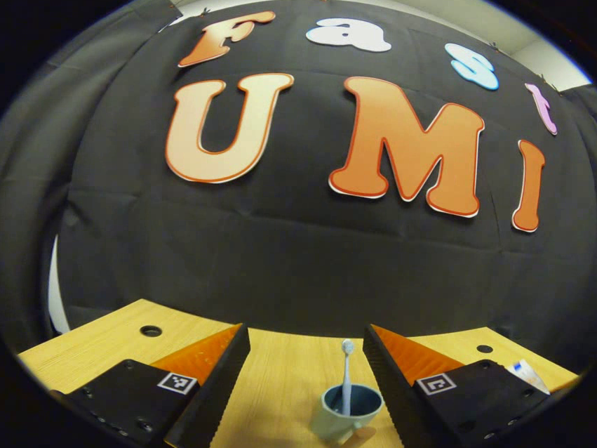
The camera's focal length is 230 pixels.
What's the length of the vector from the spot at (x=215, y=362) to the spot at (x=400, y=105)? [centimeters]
57.4
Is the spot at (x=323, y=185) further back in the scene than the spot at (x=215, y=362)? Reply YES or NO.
YES.
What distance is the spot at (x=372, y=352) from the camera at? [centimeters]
11.8
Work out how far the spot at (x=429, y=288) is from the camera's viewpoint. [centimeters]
45.7
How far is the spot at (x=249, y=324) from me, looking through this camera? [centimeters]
50.2
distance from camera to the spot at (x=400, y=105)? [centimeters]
40.8
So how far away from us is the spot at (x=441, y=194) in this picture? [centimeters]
42.9
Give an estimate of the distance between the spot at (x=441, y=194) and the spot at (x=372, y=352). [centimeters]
45.0
